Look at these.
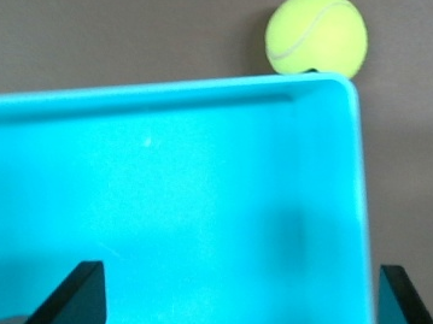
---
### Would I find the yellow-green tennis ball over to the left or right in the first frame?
right

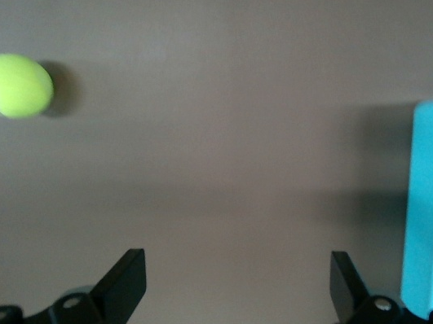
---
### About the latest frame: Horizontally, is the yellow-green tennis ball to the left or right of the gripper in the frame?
left

